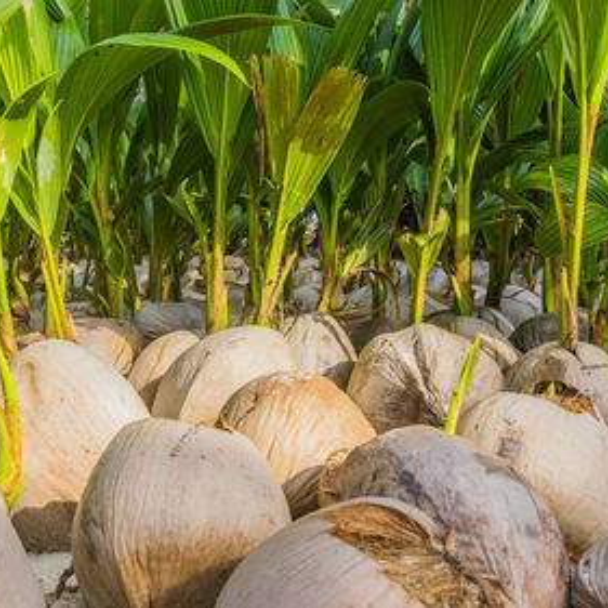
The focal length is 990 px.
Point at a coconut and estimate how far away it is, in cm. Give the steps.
Pixel: (466, 509)
Opposite edges: (366, 442), (565, 578)
Apparent span = √((565 - 366)² + (578 - 442)²) = 241 px
Physical span ≈ 21.0 cm
Distance from the camera = focal length · physical span / apparent span = 990 · 21.0 / 241 = 86.3 cm
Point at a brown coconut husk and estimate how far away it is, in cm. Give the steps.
Pixel: (55, 433)
Opposite edges: (24, 544), (78, 347)
Apparent span = √((78 - 24)² + (544 - 347)²) = 204 px
Physical span ≈ 23.1 cm
Distance from the camera = focal length · physical span / apparent span = 990 · 23.1 / 204 = 112.1 cm
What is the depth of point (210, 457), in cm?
89.7
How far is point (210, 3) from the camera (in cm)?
140.8
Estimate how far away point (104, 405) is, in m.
1.138
